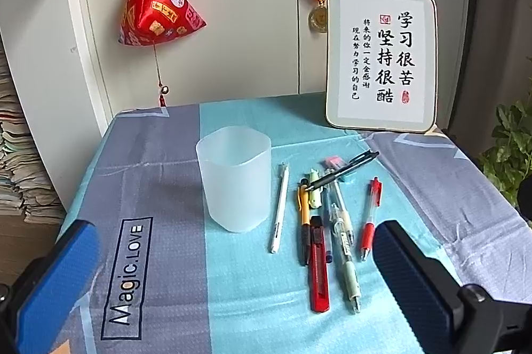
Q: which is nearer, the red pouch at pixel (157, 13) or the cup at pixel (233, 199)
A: the cup
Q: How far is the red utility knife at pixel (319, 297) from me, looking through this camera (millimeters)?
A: 264 mm
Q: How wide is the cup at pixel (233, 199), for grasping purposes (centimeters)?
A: 7.0 cm
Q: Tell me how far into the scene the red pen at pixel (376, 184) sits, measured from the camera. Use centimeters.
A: 38.9 cm
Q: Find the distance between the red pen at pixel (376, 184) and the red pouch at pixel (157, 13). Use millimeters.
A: 505 mm
